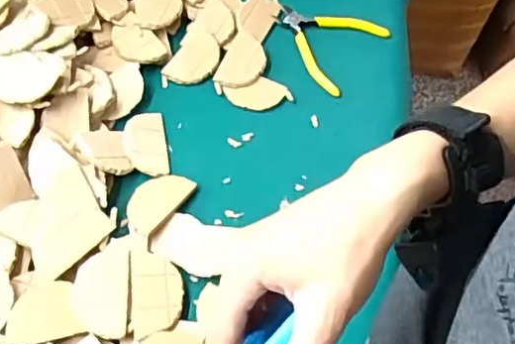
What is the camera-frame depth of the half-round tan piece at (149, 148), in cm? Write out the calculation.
Edges: (152, 112), (152, 176)
Real span parallel to the image plane ≈ 6.3 cm
Span in the image = 176 − 112 = 64 px
Focal length ≈ 560 px
Distance = focal length × real span / span in the image = 560 × 6.3 / 64 = 55.1 cm
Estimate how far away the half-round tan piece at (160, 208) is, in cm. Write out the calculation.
Edges: (129, 231), (184, 177)
Real span parallel to the image plane ≈ 7.1 cm
Span in the image = √((184 − 129)² + (231 − 177)²) = 77 px
Distance = focal length × real span / span in the image = 560 × 7.1 / 77 = 51.6 cm
